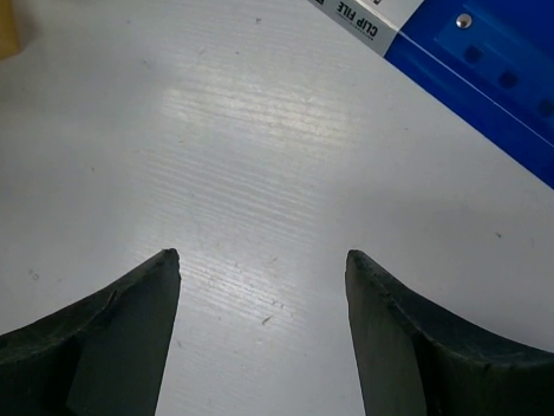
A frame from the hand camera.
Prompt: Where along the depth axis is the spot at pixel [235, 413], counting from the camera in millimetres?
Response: Around 278 mm.

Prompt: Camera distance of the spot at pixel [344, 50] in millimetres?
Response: 266 mm.

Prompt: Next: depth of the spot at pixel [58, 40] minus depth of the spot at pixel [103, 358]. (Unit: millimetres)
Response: Roughly 225 mm farther from the camera.

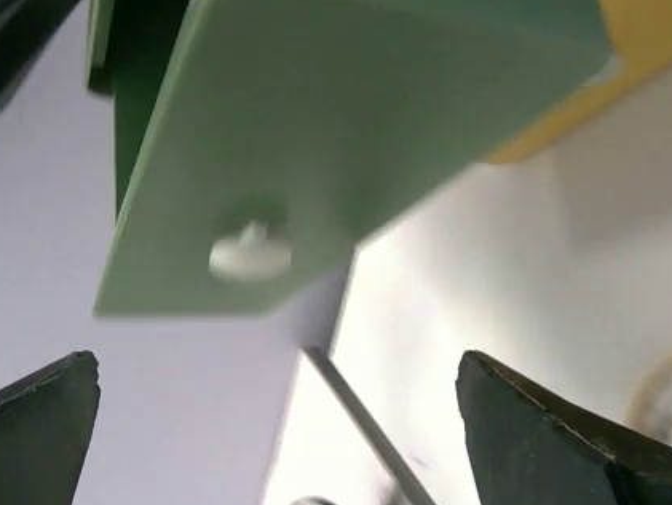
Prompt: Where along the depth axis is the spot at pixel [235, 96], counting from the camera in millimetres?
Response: Around 107 mm.

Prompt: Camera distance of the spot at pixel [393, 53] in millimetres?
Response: 101 mm.

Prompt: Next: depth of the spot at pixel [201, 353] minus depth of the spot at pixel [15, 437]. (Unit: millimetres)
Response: Roughly 447 mm farther from the camera.

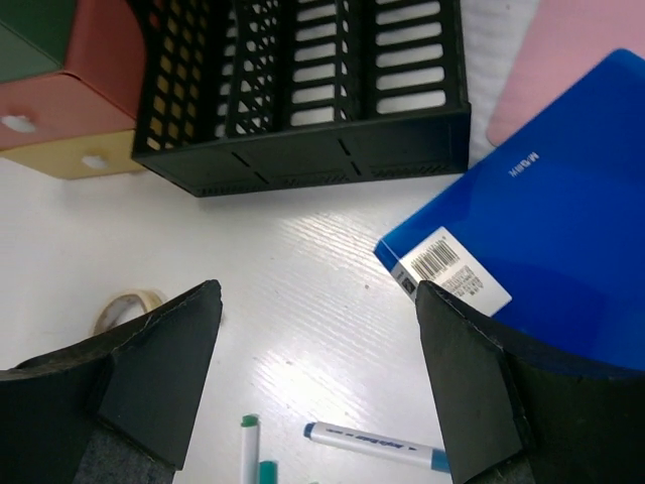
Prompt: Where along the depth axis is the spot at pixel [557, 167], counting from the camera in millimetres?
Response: Around 291 mm.

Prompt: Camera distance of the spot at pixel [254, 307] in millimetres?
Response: 342 mm.

